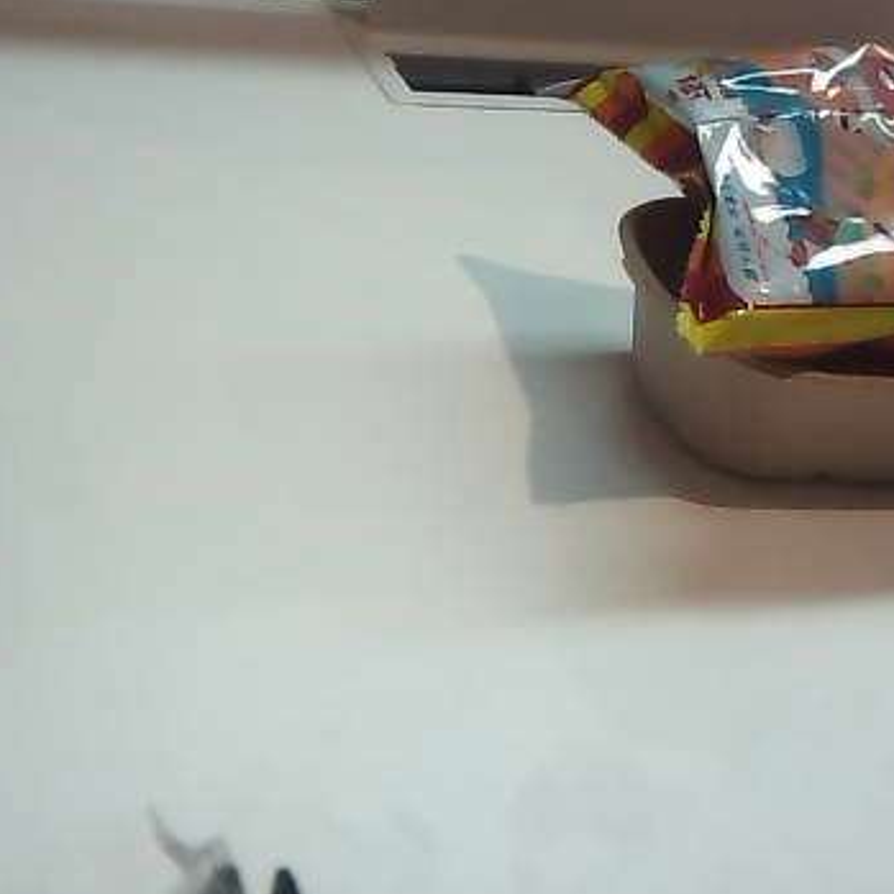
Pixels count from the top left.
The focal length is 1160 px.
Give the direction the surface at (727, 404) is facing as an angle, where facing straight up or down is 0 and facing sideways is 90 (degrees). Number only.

72

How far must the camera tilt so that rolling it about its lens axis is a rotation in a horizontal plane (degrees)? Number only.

54

